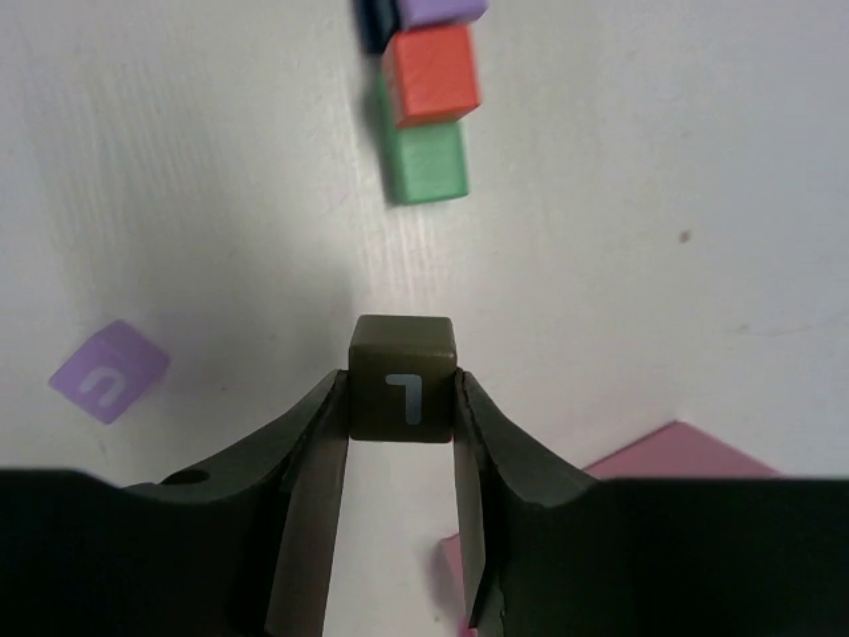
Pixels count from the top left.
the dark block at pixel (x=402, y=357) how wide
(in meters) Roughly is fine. 0.03 meters
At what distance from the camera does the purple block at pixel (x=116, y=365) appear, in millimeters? 213 millimeters
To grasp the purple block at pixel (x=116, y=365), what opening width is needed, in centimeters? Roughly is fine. 4 centimeters
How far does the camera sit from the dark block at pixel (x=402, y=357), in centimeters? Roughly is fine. 14 centimeters
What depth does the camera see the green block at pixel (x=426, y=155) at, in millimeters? 222 millimeters
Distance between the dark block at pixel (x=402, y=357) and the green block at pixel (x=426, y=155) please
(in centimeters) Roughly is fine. 12 centimeters
